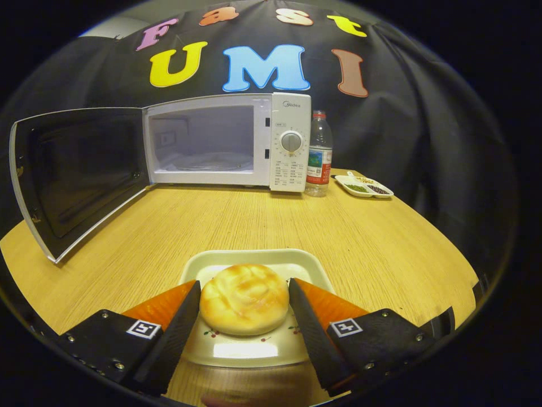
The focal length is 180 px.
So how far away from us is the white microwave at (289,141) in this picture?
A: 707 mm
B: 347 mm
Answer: B
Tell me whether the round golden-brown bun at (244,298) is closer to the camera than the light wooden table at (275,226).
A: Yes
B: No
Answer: A
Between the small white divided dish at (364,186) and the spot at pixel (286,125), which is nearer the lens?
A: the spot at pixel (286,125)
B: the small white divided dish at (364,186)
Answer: A
